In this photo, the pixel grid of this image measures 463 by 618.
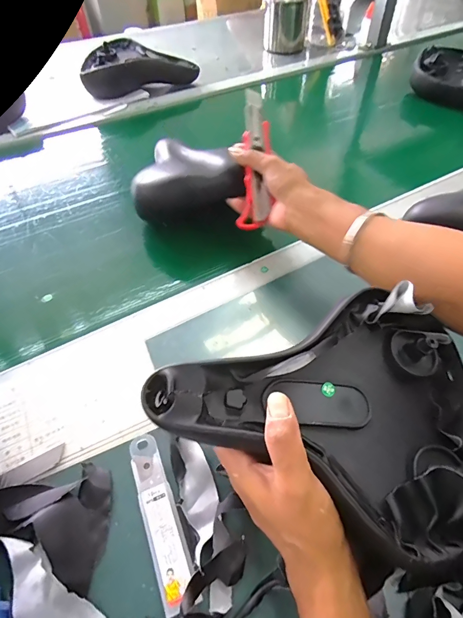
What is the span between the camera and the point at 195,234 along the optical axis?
49.7 centimetres

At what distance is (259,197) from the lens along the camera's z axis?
424mm

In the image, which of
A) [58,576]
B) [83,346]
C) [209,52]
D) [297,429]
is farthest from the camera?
[209,52]

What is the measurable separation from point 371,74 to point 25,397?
1.179 metres

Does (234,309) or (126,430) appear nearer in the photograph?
(126,430)

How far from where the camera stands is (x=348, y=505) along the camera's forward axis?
212 mm

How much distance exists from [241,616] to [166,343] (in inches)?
9.21

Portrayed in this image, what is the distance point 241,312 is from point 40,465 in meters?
0.240

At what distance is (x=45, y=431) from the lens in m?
0.321

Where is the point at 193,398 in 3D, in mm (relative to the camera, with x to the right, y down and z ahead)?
(-26, 62, 246)

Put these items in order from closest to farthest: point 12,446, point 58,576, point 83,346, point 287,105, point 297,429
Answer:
point 297,429
point 58,576
point 12,446
point 83,346
point 287,105

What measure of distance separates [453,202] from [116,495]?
46.9cm

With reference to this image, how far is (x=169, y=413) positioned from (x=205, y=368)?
0.038m

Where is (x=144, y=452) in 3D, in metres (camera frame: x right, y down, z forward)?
(-0.075, 0.123, 0.308)

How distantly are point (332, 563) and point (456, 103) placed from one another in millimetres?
911

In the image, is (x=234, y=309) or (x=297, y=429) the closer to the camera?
(x=297, y=429)

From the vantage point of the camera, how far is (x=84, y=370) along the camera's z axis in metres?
0.359

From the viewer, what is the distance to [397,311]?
26.8 cm

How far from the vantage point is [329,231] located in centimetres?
35.0

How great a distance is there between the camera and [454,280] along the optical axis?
277 mm

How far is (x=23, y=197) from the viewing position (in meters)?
0.573

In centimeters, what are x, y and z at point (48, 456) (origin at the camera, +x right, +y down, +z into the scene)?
(-15.6, 12.6, 30.6)

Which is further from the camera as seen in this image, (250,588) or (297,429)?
(250,588)
